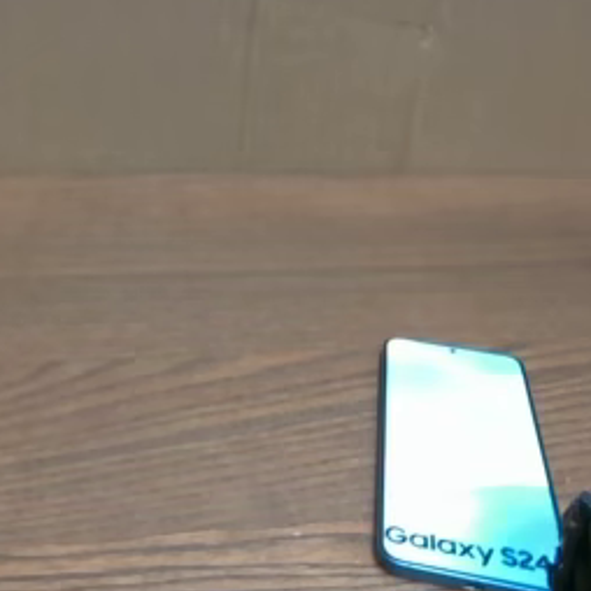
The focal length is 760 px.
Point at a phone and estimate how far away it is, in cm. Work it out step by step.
Pixel: (466, 496)
Opposite edges: (377, 467), (547, 474)
Size in the image = sqrt((547 - 377)^2 + (474 - 467)^2) = 170 px
Physical size: about 7.5 cm
Depth = focal length * physical size / size in the image = 760 * 7.5 / 170 = 33.5 cm
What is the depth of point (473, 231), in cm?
56.3
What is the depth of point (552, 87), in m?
0.645
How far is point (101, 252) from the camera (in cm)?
49.7
